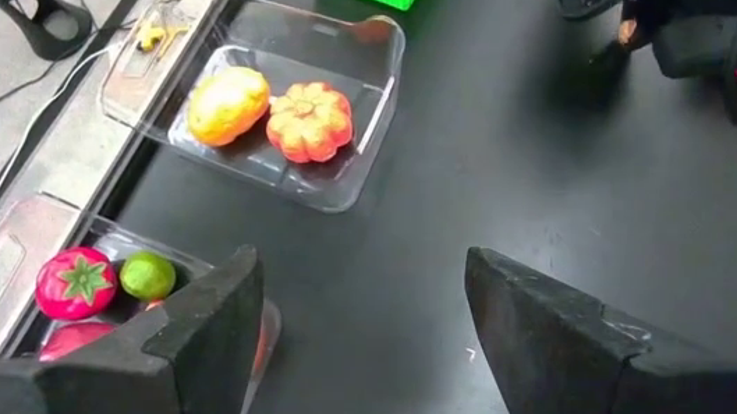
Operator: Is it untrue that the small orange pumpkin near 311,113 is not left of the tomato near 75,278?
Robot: no
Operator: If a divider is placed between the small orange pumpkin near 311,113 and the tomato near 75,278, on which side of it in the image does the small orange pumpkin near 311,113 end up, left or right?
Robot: right
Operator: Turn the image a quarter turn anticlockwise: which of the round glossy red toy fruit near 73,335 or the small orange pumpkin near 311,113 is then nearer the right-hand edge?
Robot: the round glossy red toy fruit
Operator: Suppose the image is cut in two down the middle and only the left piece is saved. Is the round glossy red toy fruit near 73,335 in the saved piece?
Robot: yes
